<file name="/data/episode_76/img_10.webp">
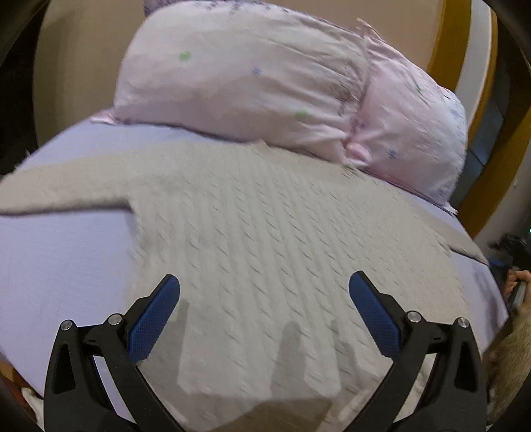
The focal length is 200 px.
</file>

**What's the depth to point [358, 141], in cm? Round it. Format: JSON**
{"answer_cm": 40}

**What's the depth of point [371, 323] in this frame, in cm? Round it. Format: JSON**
{"answer_cm": 7}

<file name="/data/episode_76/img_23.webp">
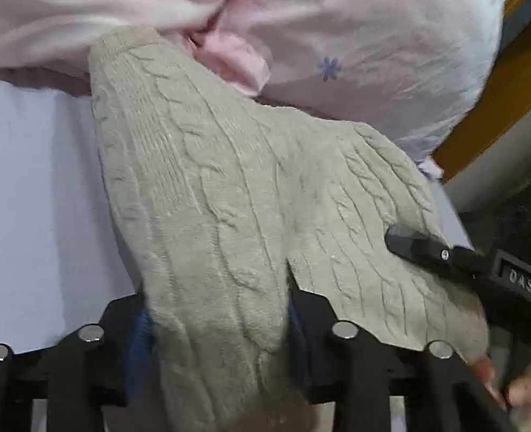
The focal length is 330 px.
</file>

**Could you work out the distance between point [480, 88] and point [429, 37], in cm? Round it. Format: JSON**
{"answer_cm": 19}

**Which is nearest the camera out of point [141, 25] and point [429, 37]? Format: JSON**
{"answer": "point [141, 25]"}

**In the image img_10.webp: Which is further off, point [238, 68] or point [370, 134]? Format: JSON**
{"answer": "point [370, 134]"}

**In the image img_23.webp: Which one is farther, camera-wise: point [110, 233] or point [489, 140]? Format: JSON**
{"answer": "point [489, 140]"}

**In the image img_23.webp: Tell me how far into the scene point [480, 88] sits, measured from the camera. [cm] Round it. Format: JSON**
{"answer_cm": 39}

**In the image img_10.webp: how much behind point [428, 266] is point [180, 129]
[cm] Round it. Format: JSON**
{"answer_cm": 9}

